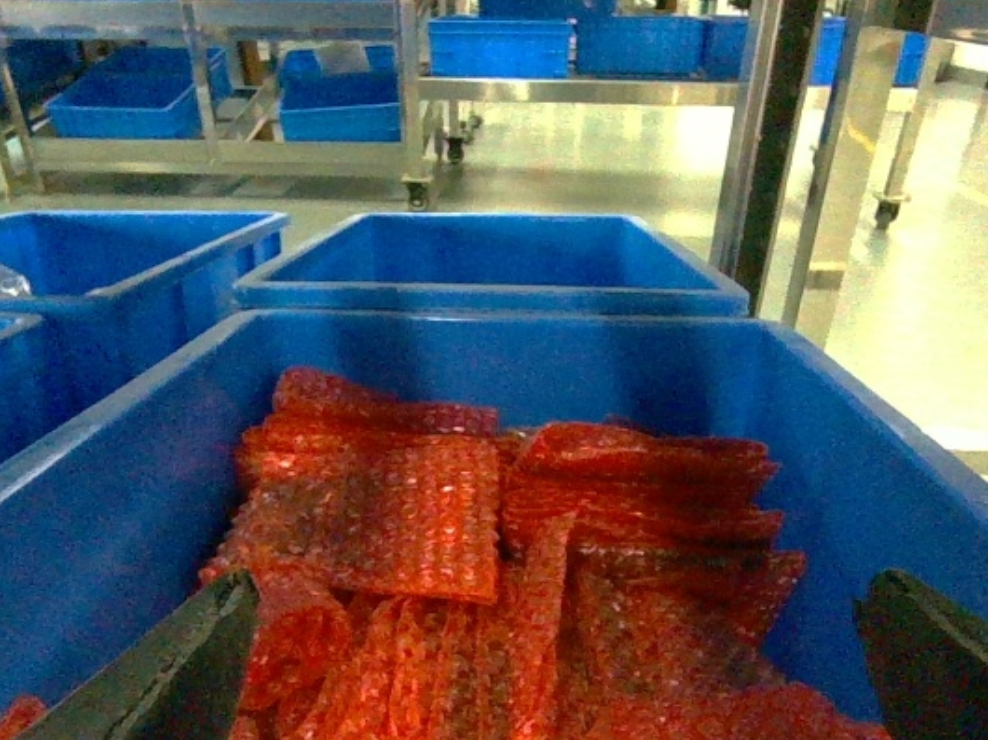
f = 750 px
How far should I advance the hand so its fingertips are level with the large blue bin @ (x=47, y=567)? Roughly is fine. 13 centimetres.
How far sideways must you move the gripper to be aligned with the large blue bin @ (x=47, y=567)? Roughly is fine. Left by 17 centimetres.
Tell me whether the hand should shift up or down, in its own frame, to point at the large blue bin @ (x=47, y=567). Down.
